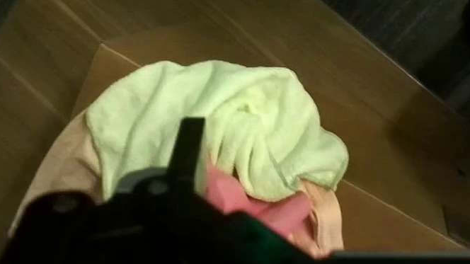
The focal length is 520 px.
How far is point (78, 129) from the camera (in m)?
0.58
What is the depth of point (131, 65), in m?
0.56
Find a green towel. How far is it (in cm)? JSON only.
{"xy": [270, 144], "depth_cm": 50.1}
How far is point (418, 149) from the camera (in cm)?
73.8
